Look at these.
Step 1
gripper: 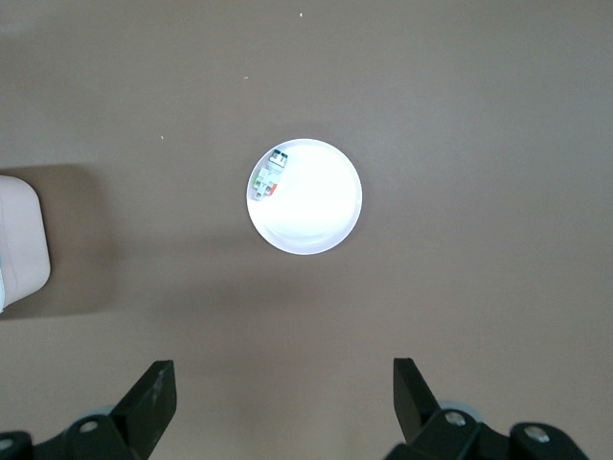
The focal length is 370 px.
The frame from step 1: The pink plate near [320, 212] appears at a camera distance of 60.7 cm.
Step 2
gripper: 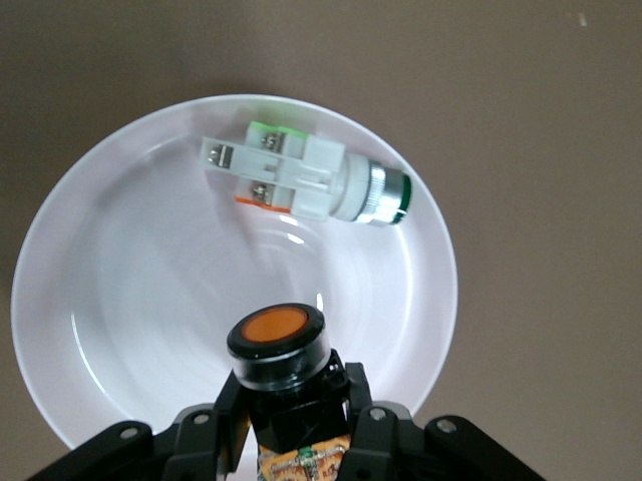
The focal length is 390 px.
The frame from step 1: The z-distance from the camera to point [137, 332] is 64.4 cm.
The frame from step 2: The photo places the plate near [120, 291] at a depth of 16.3 cm.
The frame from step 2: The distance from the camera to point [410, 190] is 15.6 cm.
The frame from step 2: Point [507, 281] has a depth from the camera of 21.1 cm.
